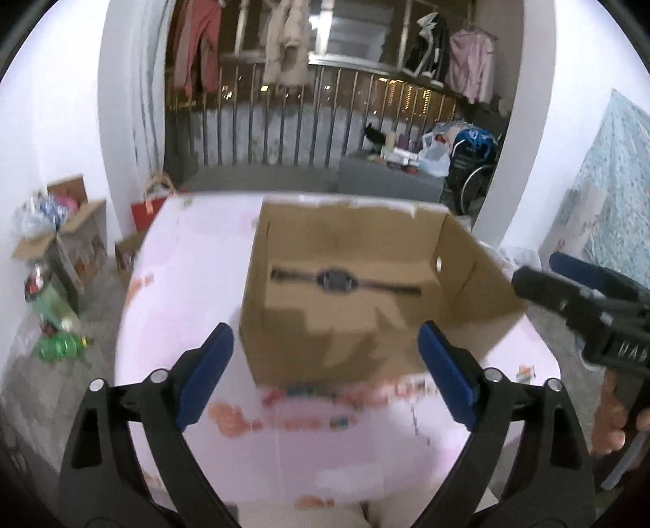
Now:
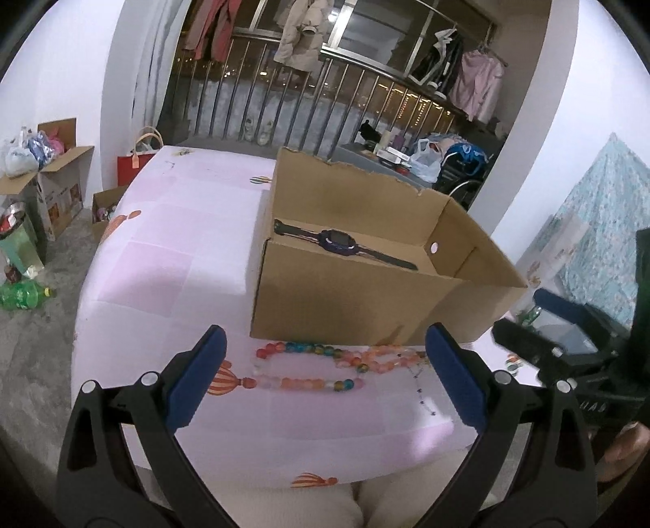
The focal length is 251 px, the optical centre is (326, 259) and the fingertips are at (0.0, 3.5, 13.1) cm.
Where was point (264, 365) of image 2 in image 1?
[269, 410]
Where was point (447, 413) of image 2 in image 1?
[441, 440]
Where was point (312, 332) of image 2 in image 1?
[312, 375]
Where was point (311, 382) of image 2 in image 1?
[311, 421]
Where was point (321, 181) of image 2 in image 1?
[309, 224]
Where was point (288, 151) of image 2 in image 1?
[270, 206]
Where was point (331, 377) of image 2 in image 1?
[329, 416]
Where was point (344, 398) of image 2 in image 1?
[341, 433]
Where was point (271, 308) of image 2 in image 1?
[272, 358]
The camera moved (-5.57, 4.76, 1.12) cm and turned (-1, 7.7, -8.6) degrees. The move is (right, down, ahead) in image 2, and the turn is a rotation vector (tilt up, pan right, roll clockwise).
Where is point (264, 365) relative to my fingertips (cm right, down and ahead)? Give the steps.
Match in image 1: (269, 410)
Lens distortion: too large to triangulate
Estimated depth ≈ 20.0 cm
Right of the camera ≈ -5.4 cm
Down from the camera ≈ 9.3 cm
From the fingertips = (right, down, depth) - fingertips = (-5.4, 9.3, 20.0) - (0.0, 3.5, 13.1) = (-5.4, 5.8, 6.9) cm
Is that point where the fingertips would close? no
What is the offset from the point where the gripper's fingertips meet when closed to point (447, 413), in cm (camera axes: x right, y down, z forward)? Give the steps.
Match in image 1: (441, 440)
Lens distortion: noticeable, but triangulation still works here
With the camera's turn undone = (441, 440) rotated by (1, -7.7, 8.6) degrees = (375, 438)
Shift in x = 375 - 447 = -72 px
Pixels from centre = 375 - 326 = 49 px
Depth = (focal length * move right - pixels from centre * move ahead) / shift = (251 * (-5.57) - 49 * 1.12) / (-72) = (-1398.07 - 54.88) / (-72) = -1452.95 / (-72) = 20.2 cm
Right of the camera ≈ 12.7 cm
Down from the camera ≈ 16.1 cm
From the fingertips = (right, down, depth) - fingertips = (12.7, 16.1, 20.2) - (0.0, 3.5, 13.1) = (12.7, 12.6, 7.1) cm
Is that point where the fingertips would close? no
